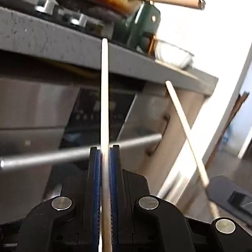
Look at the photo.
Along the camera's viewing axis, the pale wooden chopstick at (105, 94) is 0.155 m out.
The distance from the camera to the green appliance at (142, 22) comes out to 1.071 m.
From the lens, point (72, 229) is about 0.076 m away.
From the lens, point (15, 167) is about 0.309 m away.
